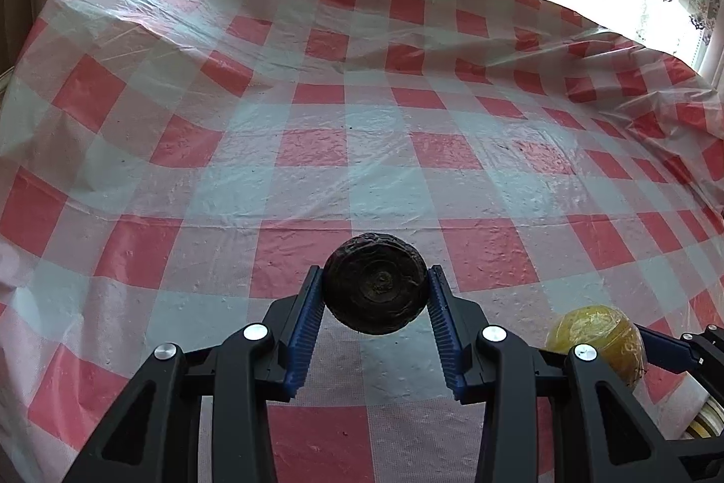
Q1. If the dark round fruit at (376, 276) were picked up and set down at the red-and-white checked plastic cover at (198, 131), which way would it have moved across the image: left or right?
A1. Left

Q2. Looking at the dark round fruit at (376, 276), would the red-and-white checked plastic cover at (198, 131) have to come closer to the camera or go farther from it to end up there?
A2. Closer

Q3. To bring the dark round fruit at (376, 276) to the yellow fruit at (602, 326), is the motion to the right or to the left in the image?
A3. Right

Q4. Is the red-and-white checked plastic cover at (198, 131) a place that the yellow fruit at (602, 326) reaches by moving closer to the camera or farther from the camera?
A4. Farther

